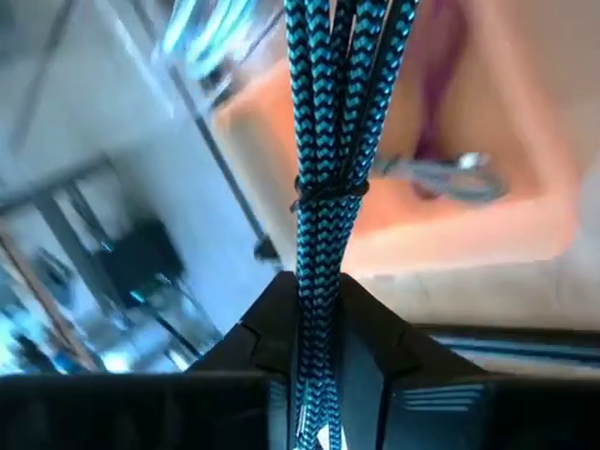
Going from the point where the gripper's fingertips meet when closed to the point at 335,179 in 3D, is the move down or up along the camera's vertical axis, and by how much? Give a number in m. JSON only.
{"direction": "up", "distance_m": 0.029}

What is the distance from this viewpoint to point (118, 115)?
2162mm

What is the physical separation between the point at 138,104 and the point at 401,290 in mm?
1934

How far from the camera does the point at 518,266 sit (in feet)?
1.049

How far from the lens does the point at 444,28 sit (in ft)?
0.897

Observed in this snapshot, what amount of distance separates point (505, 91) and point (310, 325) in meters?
0.248

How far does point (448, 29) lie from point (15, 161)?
3.328m

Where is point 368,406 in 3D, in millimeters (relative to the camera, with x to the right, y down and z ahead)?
(12, 33, 74)

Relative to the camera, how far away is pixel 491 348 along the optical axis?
35.3cm

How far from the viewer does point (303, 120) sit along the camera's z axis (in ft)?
0.254

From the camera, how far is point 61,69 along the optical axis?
2.346m

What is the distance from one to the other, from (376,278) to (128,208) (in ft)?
8.172

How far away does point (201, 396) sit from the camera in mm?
34

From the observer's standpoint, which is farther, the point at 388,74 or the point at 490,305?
the point at 490,305

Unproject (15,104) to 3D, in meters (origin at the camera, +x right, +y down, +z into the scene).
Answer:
(-2.020, -0.858, 2.742)

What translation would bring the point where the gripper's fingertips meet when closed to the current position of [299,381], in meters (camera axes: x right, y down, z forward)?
(-0.004, 0.015, -0.019)

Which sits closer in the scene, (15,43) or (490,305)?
(490,305)

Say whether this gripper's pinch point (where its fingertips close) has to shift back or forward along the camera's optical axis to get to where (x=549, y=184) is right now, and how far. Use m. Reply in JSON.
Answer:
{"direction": "forward", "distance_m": 0.169}

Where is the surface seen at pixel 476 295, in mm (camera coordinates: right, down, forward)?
(151, 60, 354)

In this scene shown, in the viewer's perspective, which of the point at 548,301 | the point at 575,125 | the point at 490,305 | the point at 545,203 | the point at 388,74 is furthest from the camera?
the point at 490,305

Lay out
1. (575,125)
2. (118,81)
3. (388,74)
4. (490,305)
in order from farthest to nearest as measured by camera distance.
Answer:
(118,81)
(490,305)
(575,125)
(388,74)

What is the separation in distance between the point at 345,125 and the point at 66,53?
2.692 meters

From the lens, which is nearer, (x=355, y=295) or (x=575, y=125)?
(x=355, y=295)

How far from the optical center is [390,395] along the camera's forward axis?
6.4 centimetres

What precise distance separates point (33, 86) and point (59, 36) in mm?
631

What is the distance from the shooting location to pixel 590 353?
0.306 meters

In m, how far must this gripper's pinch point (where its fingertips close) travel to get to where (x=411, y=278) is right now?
0.298
